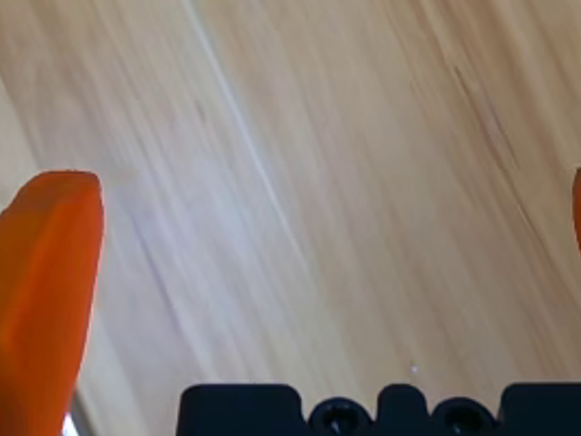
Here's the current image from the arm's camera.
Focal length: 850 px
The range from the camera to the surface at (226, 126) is 37.7 cm.
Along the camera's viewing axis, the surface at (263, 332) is 37.6 cm out.
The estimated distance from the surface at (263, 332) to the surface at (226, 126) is 9.2 cm.
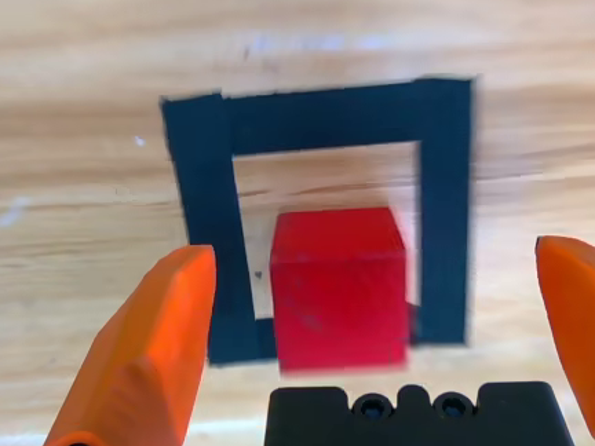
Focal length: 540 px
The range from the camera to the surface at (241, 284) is 20.3 cm.
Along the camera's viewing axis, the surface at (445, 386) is 21.6 cm out.
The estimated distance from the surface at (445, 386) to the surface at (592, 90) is 12.5 cm.
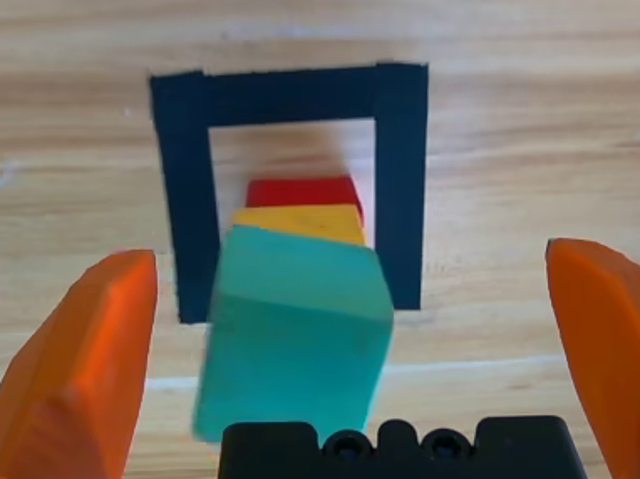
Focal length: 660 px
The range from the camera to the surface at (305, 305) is 14.3 cm.
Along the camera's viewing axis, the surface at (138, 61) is 23.7 cm out.
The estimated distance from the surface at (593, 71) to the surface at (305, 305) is 16.7 cm.
